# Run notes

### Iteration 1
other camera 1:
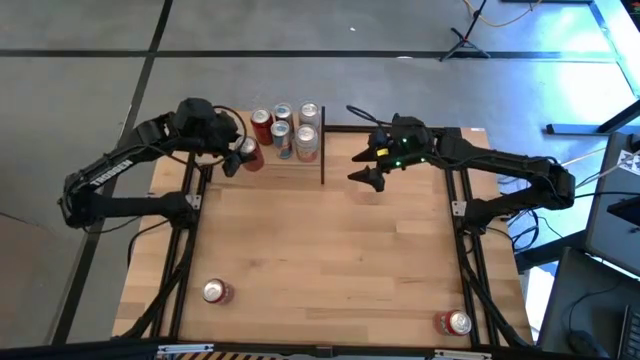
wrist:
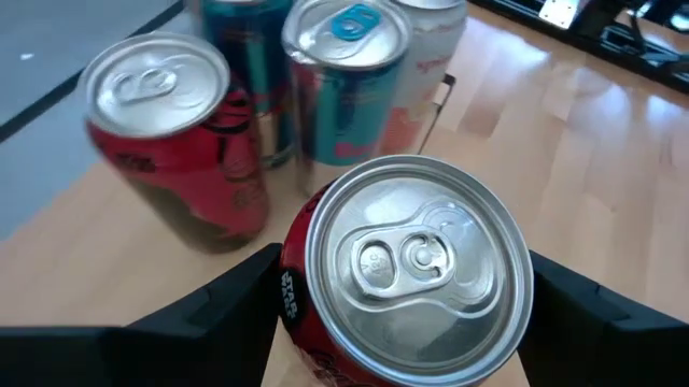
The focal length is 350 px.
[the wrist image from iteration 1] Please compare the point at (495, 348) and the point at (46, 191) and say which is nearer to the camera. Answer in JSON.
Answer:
{"answer": "point at (495, 348)"}
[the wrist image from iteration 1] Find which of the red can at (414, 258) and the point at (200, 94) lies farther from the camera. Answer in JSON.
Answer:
{"answer": "point at (200, 94)"}

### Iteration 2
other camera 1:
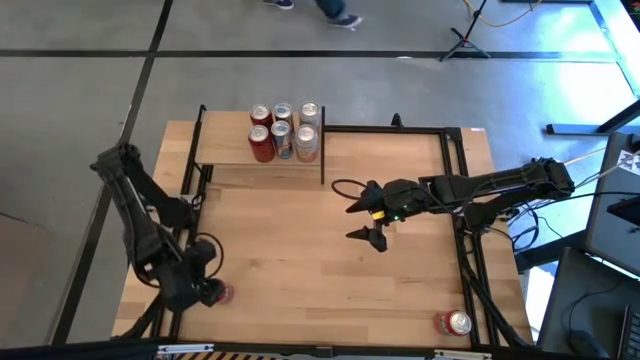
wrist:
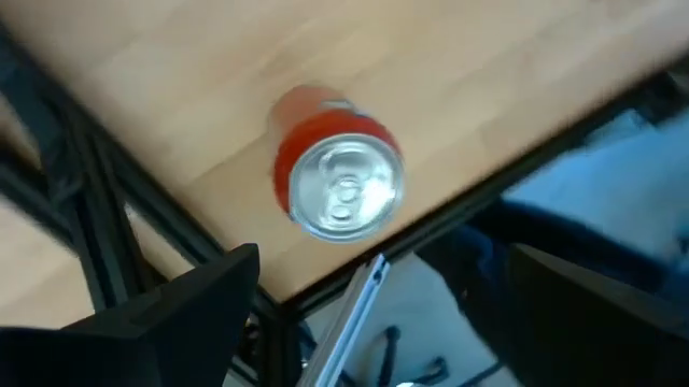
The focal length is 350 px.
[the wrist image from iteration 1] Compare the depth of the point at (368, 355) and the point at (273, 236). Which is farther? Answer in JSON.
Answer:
{"answer": "point at (273, 236)"}
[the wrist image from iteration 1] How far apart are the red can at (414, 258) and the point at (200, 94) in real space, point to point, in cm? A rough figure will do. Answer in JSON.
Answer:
{"answer_cm": 10}
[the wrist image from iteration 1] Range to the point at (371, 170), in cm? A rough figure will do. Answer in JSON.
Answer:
{"answer_cm": 9}
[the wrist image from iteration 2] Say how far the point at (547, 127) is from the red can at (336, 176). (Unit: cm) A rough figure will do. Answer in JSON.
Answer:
{"answer_cm": 26}
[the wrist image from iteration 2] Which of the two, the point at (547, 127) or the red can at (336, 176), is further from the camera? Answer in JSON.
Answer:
{"answer": "point at (547, 127)"}
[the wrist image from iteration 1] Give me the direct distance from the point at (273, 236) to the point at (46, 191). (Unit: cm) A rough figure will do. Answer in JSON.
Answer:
{"answer_cm": 141}
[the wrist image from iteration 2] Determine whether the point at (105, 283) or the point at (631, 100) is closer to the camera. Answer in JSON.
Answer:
{"answer": "point at (105, 283)"}
